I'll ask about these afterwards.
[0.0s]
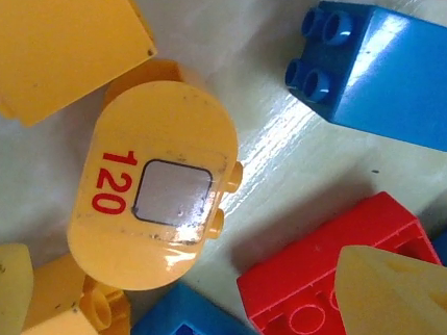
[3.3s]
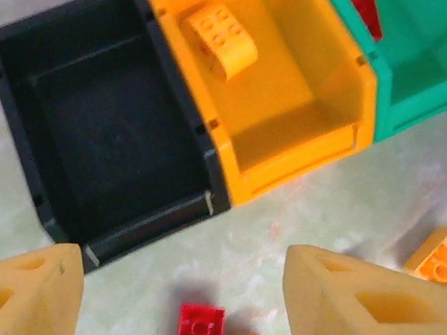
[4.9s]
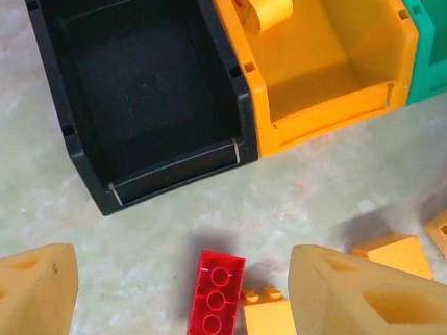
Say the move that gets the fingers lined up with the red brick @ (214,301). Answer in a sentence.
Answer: To face the red brick @ (214,301) head-on, the hand should translate 2.2 cm right and 18.7 cm down.
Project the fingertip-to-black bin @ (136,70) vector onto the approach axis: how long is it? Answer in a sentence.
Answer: Along where the gripper points, the separation between its tips and the black bin @ (136,70) is 24.7 cm.
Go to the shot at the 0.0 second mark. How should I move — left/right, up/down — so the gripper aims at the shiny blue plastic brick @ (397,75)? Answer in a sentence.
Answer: Pointing the fingers straight at the shiny blue plastic brick @ (397,75) calls for a shift of 5.5 cm right and 2.9 cm up.
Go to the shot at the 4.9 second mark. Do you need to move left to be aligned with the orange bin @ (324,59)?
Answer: No
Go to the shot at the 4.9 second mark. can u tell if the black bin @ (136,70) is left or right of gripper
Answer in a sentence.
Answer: To reach the black bin @ (136,70), the hand has to go left.
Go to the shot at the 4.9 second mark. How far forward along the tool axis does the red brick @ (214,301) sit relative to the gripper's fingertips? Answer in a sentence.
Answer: The forward distance from the fingertips along the gripper's axis to the red brick @ (214,301) is 11.9 cm.
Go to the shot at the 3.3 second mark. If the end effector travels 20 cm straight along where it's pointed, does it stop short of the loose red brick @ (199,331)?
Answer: No
